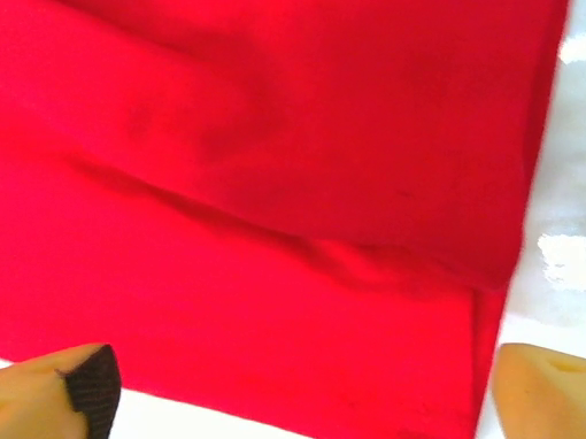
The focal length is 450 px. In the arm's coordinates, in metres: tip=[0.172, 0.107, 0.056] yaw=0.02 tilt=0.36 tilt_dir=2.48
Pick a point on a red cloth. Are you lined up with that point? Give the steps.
Red cloth: pixel (238, 141)
Where the gripper would land: (345, 285)
Gap right in the picture ≈ -0.030 m
Gap up in the picture ≈ 0.042 m
Picture right, in the arm's axes = (cos(yaw), sin(yaw)) = (cos(0.02), sin(0.02)) = (1.000, 0.020)
Picture up, in the arm's axes = (-sin(yaw), cos(yaw)) = (-0.020, 1.000)
Move = gap right × picture right + gap up × picture up = -0.030 × (1.000, 0.020) + 0.042 × (-0.020, 1.000) = (-0.031, 0.041) m
Goal = tip + move = (0.172, 0.107) + (-0.031, 0.041) = (0.141, 0.148) m
Distance to move = √((-0.031)² + 0.041²) = 0.051 m
Lined up (within 0.02 m)? 0.051 ≥ 0.02, so no
